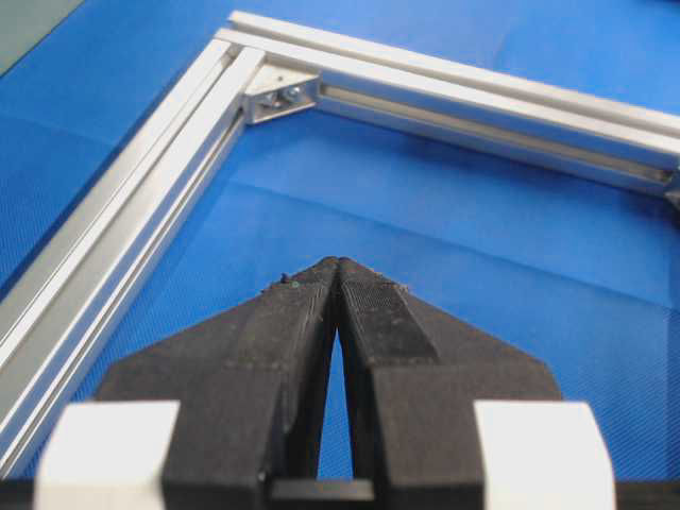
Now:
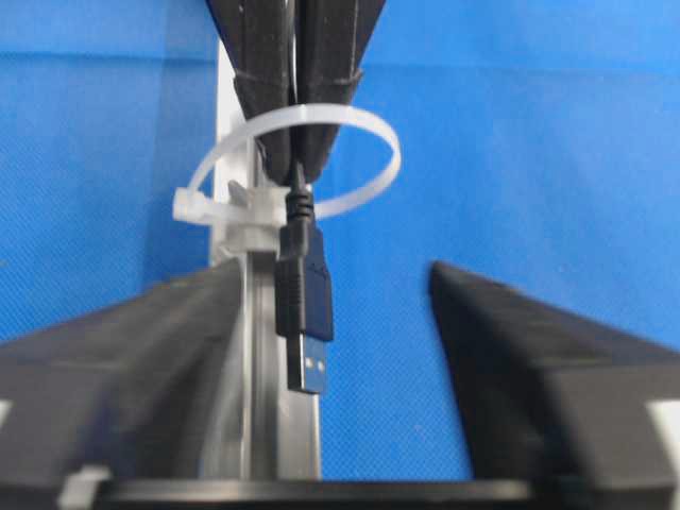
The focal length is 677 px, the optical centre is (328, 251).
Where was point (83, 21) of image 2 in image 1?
[595, 255]
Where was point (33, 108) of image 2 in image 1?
[560, 325]
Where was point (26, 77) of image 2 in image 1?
[551, 294]
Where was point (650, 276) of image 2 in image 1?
out of view
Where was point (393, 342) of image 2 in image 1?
out of view
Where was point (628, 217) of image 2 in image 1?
out of view
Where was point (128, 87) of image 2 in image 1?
[639, 326]
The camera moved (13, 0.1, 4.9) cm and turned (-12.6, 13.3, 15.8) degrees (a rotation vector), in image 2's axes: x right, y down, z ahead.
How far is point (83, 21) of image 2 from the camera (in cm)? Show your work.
Match in image 1: (595, 255)
Lens distortion: small
Corrected for the turn = (595, 255) rotated by (12.6, -13.3, -15.8) degrees = (404, 59)
Shift in x = 404 − 83 = 321 px
Pixels from centre = 404 − 328 = 76 px
Depth = (focal length × move right − pixels from centre × move ahead) / shift = (677 × 13 − 76 × 4.9) / 321 = (8801 − 372.4) / 321 = 8428.6 / 321 = 26.3 cm
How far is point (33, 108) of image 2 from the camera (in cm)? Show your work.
Match in image 1: (560, 325)
Lens distortion: small
Corrected for the turn = (560, 325) rotated by (12.6, -13.3, -15.8) degrees = (388, 134)
Shift in x = 388 − 33 = 355 px
Pixels from centre = 388 − 328 = 60 px
Depth = (focal length × move right − pixels from centre × move ahead) / shift = (677 × 13 − 60 × 4.9) / 355 = (8801 − 294) / 355 = 8507 / 355 = 24.0 cm
